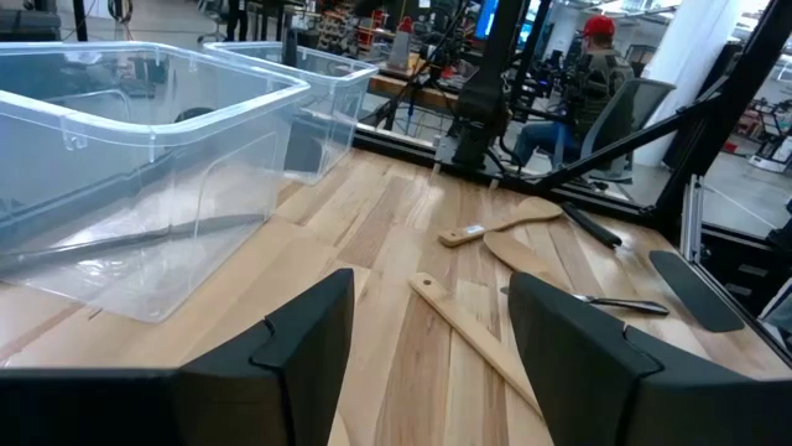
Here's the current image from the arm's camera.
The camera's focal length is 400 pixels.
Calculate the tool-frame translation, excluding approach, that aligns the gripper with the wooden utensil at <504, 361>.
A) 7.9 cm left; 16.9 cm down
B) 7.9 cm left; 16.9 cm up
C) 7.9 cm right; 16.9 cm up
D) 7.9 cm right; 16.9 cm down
D) 7.9 cm right; 16.9 cm down
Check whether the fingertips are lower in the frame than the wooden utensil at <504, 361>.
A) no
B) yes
A) no
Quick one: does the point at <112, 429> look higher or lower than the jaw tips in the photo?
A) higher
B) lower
B) lower
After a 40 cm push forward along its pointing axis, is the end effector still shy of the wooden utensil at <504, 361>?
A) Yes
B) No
B) No
